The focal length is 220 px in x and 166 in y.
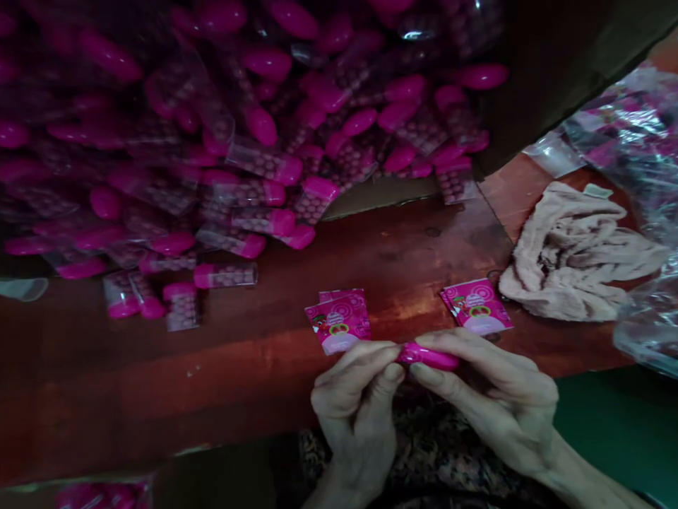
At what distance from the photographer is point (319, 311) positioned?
0.248 meters

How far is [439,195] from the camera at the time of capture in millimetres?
260

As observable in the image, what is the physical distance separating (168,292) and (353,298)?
213mm

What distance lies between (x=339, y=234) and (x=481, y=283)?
17.3 centimetres

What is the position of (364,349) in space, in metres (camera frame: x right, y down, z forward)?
(0.020, 0.098, 0.172)

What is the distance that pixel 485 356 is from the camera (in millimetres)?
136

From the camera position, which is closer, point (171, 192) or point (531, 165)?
point (171, 192)

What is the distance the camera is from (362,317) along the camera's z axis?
24.3 cm

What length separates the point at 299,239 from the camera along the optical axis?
257 millimetres

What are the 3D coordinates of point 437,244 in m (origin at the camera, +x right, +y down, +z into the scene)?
(0.114, -0.015, 0.254)

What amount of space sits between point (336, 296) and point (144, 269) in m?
0.228

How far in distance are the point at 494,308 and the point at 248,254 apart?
10.93 inches

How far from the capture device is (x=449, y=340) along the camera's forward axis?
0.147 metres

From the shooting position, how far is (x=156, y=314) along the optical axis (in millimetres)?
252

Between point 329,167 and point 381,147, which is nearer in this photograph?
point 381,147

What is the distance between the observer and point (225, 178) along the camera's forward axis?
234 mm

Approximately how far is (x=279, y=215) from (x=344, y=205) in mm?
83

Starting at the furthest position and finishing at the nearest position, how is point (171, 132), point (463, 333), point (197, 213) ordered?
point (197, 213), point (171, 132), point (463, 333)

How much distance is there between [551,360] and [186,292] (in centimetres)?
39.5

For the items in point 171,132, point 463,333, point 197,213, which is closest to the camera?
point 463,333

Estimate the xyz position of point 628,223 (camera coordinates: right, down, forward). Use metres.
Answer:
(0.303, -0.043, 0.224)

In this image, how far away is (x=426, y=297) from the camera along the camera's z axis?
24.2 cm
